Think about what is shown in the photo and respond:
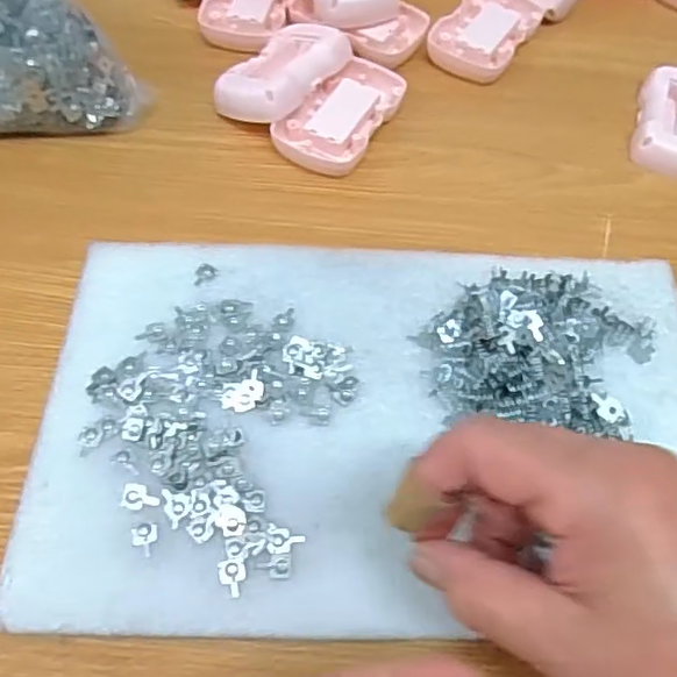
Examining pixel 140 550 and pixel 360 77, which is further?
pixel 360 77

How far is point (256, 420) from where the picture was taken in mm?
301

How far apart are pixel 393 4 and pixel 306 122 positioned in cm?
12.0

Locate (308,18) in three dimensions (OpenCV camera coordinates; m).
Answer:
(-0.020, -0.217, 0.456)

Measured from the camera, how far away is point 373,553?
27.7cm

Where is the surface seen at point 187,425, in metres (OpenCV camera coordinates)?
(-0.066, 0.038, 0.297)

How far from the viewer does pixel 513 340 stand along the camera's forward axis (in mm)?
310

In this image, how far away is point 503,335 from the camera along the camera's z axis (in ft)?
1.026

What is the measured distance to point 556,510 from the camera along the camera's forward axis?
189 mm

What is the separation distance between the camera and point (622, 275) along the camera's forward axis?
1.180 ft

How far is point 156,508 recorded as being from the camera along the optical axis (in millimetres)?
279

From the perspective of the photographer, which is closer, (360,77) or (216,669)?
(216,669)

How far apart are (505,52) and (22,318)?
343 mm

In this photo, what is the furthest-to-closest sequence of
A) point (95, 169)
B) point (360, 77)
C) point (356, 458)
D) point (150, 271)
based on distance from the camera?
1. point (360, 77)
2. point (95, 169)
3. point (150, 271)
4. point (356, 458)

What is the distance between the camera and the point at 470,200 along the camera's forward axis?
0.388 metres

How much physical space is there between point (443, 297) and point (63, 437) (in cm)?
19.1

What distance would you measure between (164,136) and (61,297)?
0.400 ft

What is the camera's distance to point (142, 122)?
409 mm

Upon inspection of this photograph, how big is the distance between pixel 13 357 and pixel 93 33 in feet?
0.611

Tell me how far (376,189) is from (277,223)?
0.064 m

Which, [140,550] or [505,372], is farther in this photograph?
[505,372]

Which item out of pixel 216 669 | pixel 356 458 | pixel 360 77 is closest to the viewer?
pixel 216 669

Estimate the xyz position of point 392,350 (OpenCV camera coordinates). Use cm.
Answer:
(2.6, 0.6, 32.5)
